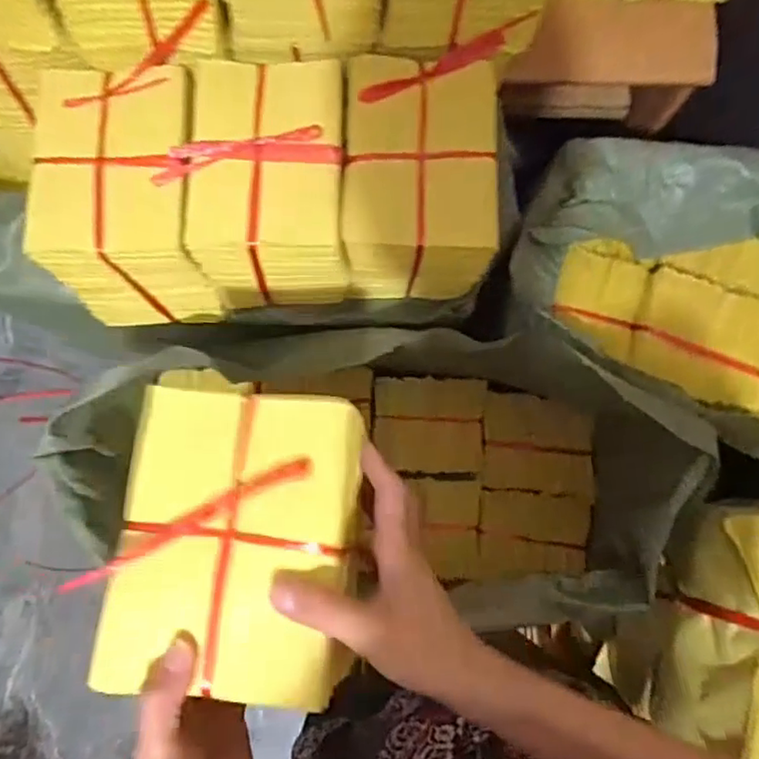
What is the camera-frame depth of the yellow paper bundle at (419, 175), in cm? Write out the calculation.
Edge pixels: (412, 59), (416, 298)
Real size across the view ≈ 21.6 cm
Size in pixels = √((416 − 412)² + (298 − 59)²) = 239 px
Focal length ≈ 600 px
Distance = focal length × real size ÷ size in pixels = 600 × 21.6 ÷ 239 = 54.2 cm
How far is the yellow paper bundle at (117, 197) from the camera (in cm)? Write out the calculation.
Edge pixels: (113, 75), (113, 325)
Real size across the view ≈ 22.0 cm
Size in pixels = 325 − 75 = 250 px
Distance = focal length × real size ÷ size in pixels = 600 × 22.0 ÷ 250 = 52.8 cm
